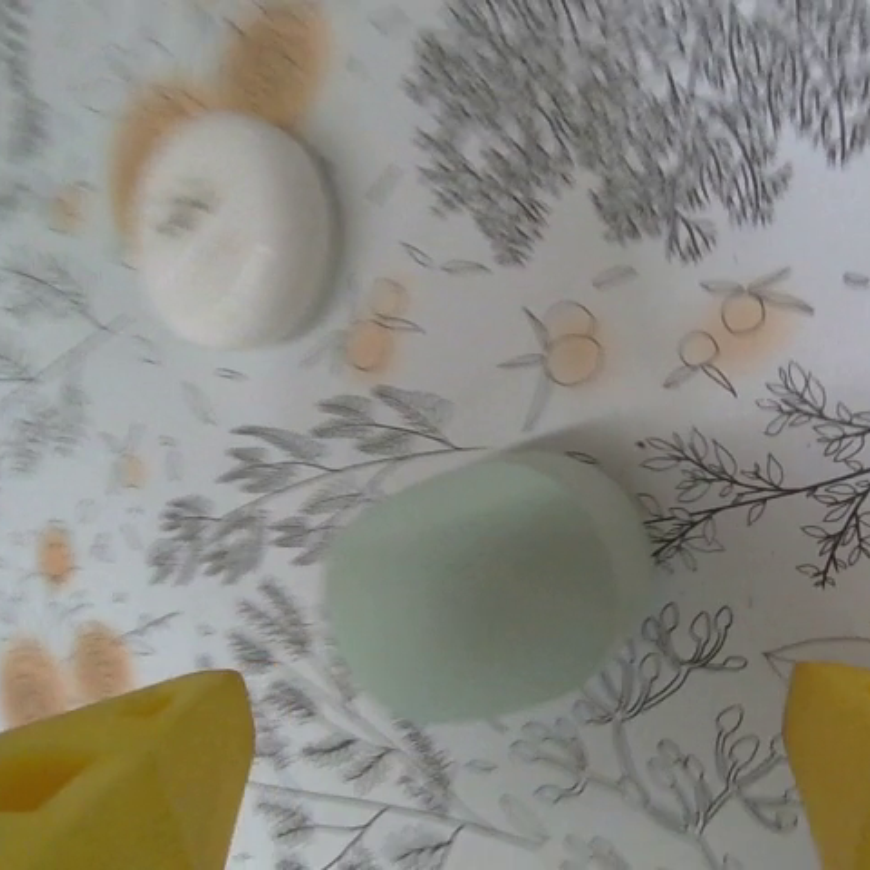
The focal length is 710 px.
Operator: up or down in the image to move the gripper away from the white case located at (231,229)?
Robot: down
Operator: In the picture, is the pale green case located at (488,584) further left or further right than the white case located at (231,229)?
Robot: right
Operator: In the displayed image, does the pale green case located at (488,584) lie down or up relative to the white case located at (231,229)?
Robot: down
